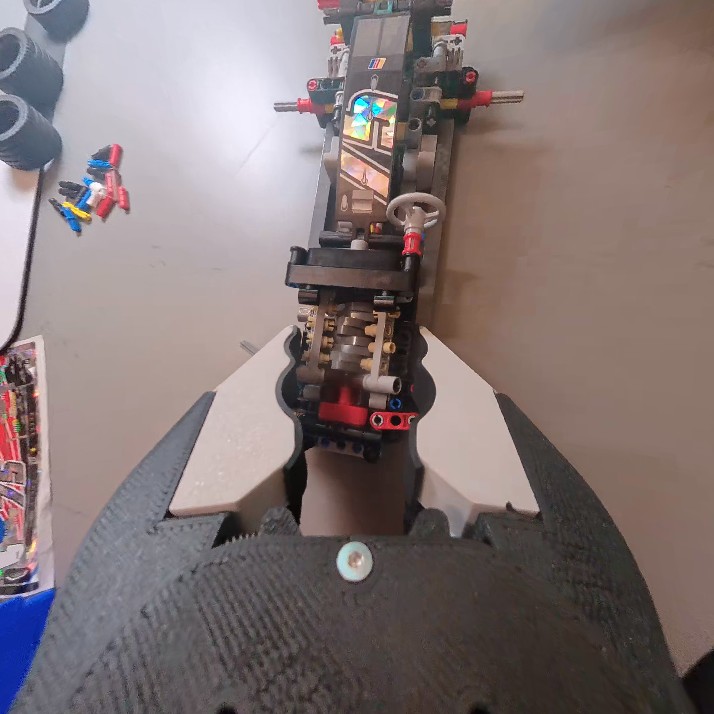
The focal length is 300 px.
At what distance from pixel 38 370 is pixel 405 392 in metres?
0.249

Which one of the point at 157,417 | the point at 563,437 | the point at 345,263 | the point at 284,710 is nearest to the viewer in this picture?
the point at 284,710

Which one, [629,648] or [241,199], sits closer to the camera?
[629,648]

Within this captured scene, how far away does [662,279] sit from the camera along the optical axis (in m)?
0.146

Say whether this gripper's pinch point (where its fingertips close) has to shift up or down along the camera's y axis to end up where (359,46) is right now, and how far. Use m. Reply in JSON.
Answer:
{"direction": "up", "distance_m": 0.117}

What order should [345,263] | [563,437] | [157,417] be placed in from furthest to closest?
[157,417], [563,437], [345,263]

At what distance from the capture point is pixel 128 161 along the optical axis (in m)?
0.211

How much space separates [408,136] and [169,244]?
0.529ft

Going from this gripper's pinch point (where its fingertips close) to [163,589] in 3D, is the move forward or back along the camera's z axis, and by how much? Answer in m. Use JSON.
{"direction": "back", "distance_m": 0.106}

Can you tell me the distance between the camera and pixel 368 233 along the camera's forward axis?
0.421 feet

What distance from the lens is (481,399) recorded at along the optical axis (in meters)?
0.090

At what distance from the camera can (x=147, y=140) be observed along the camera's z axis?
210 mm

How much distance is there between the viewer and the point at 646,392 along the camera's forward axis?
14.2 centimetres

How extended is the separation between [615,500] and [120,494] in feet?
0.625

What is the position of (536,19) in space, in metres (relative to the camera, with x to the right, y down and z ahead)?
(0.102, -0.192, 0.171)

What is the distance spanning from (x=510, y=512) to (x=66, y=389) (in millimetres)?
264

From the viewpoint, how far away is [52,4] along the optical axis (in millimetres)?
220

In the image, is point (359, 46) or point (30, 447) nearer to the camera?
point (359, 46)

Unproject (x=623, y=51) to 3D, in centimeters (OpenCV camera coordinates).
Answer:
(14.2, -16.3, 16.0)

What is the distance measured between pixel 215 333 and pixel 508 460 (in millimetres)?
173

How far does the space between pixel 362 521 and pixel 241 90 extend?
28.1 centimetres

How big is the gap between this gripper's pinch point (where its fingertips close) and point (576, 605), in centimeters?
12.3

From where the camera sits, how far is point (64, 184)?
0.213 metres

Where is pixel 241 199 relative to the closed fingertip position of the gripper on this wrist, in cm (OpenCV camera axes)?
(-7.4, -8.7, 4.0)

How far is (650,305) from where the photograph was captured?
0.478 feet

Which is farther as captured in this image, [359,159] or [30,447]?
[30,447]

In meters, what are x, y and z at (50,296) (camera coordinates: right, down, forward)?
(-0.215, -0.043, 0.210)
